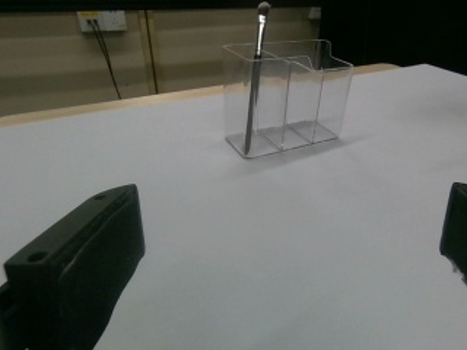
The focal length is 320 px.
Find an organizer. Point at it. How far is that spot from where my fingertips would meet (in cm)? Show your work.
Where the fingertips would meet: pixel (287, 196), depth ≈ 11.4 cm
Organizer: pixel (296, 105), depth ≈ 31.8 cm
Forward = object depth − fingertip depth = 31.8 − 11.4 = 20.4 cm
Right of the fingertips ≈ 2.7 cm
Down from the fingertips ≈ -7.7 cm
Total distance = √(forward² + right² + down²) = √(20.4² + 2.7² + (-7.7)²) = 22.0 cm
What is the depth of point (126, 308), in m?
0.184
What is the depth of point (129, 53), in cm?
136.7
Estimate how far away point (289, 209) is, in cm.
26.6
